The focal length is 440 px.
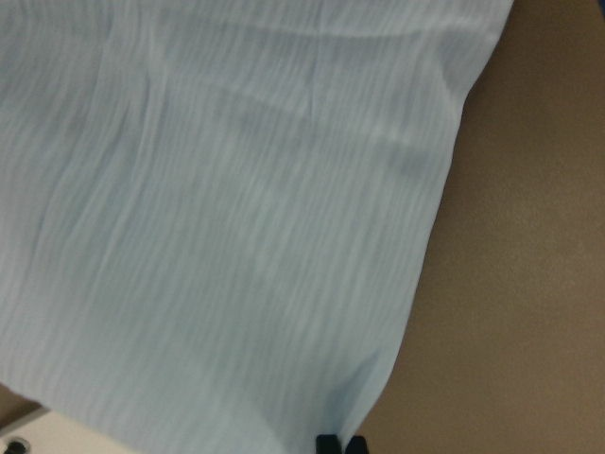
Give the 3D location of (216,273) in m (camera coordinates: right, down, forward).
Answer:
(-0.038, 0.021, 0.193)

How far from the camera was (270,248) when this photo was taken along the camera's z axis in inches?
7.52

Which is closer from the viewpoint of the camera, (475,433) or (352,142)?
(352,142)

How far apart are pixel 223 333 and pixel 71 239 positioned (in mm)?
80

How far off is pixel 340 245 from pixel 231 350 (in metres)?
0.066

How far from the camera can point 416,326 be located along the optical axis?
0.216 meters

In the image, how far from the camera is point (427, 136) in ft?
0.614

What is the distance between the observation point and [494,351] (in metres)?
0.216

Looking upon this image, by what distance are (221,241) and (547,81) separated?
159mm

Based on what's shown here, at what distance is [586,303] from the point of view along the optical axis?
208 millimetres

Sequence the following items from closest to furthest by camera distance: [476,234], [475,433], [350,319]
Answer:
1. [350,319]
2. [476,234]
3. [475,433]

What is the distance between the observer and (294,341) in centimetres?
18.5

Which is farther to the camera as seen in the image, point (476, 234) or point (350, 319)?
point (476, 234)

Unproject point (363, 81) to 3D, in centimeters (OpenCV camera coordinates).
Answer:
(2.5, -6.1, 18.6)

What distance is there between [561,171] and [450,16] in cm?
8.6

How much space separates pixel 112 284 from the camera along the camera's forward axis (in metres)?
0.194

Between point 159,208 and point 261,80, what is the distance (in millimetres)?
73

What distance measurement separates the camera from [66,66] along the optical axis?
0.197m

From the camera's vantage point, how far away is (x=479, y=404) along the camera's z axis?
0.222 metres

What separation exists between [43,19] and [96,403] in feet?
0.556

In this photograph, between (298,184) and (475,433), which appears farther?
(475,433)

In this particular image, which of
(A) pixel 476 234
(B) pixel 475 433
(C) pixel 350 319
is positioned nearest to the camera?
(C) pixel 350 319

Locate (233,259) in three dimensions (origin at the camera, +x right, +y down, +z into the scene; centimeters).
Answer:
(-3.1, 1.5, 19.3)
